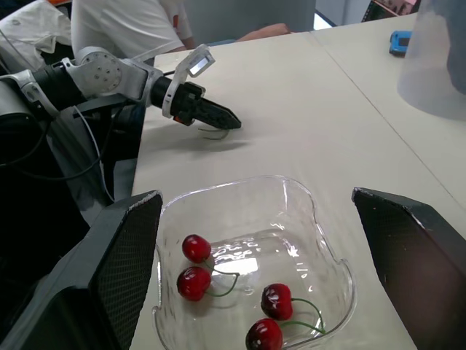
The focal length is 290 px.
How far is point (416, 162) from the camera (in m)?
0.364
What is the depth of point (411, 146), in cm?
38.7
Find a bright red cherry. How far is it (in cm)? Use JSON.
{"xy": [196, 248], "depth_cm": 29.3}
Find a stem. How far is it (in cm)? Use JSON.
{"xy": [290, 322], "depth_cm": 25.3}
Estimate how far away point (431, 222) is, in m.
0.068
